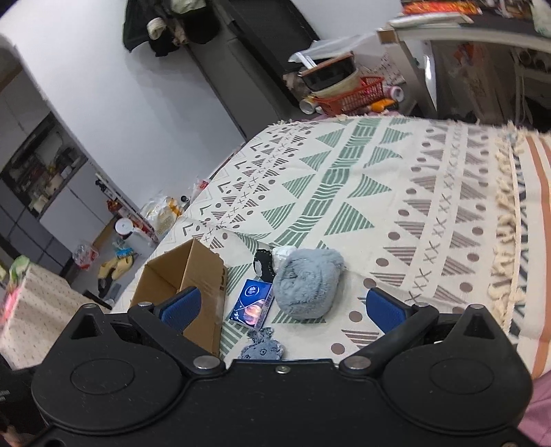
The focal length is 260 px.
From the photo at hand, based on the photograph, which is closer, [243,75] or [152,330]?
[152,330]

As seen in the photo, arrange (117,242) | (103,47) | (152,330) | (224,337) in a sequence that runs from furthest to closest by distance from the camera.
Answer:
(117,242)
(103,47)
(224,337)
(152,330)

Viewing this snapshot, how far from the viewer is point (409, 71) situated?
1.576 ft

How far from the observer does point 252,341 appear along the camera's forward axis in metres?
0.336

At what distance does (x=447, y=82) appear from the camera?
2.179 ft

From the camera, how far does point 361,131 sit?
0.552m

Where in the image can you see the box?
(185, 275)

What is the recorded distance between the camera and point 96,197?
2076 mm

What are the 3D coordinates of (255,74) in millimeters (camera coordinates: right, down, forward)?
(-93, -525, 775)

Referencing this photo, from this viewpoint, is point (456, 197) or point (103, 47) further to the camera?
point (103, 47)

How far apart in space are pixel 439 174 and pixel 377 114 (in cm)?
32.1

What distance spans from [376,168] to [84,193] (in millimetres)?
2621

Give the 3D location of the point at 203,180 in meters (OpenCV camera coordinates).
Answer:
(-0.495, -0.290, 1.543)

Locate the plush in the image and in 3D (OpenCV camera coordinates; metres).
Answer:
(306, 285), at (0.027, 0.067, 0.284)

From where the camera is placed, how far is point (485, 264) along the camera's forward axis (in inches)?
9.75

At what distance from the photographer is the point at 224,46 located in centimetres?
118.2

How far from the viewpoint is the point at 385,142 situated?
1.584 ft

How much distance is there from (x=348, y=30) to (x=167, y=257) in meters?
1.013

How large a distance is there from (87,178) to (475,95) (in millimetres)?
2875
